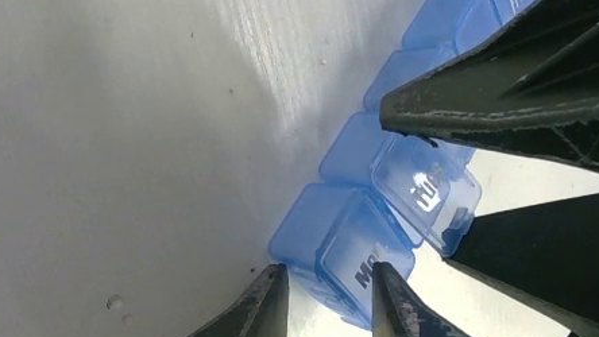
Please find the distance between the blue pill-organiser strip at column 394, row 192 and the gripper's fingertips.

about 3.0 cm

